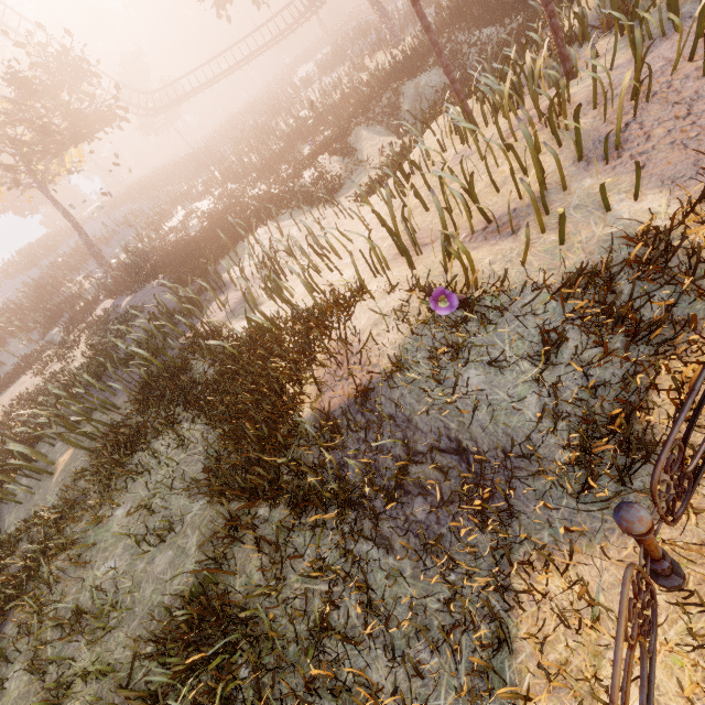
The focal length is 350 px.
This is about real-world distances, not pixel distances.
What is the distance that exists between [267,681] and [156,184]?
139 feet

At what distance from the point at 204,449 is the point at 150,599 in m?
2.12

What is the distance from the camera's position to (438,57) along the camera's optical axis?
7695 millimetres

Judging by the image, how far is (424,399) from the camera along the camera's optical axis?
13.9ft

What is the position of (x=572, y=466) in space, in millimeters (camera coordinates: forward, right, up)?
(3188, 1987, -1031)

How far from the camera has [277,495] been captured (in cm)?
440

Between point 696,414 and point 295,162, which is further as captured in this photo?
point 295,162

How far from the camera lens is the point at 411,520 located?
3.76 meters

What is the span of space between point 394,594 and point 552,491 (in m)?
1.82

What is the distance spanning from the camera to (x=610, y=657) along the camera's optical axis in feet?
8.26

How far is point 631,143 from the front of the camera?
4.90 m

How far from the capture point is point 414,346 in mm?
4539

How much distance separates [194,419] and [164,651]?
13.0 feet

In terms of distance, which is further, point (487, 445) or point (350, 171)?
point (350, 171)

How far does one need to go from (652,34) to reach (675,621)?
9.50 meters

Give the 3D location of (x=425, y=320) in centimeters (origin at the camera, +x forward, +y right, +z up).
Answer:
(448, 93, 41)

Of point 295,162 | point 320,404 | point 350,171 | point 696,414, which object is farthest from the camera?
point 295,162

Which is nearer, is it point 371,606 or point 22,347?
point 371,606

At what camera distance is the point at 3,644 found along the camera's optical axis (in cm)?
517

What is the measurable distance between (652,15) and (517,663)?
11.3 metres

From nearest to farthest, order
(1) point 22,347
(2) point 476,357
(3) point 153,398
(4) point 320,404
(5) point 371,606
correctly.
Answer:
1. (5) point 371,606
2. (2) point 476,357
3. (4) point 320,404
4. (3) point 153,398
5. (1) point 22,347

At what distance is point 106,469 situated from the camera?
22.3ft

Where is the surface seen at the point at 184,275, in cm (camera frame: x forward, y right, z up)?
(1341, -639, 291)
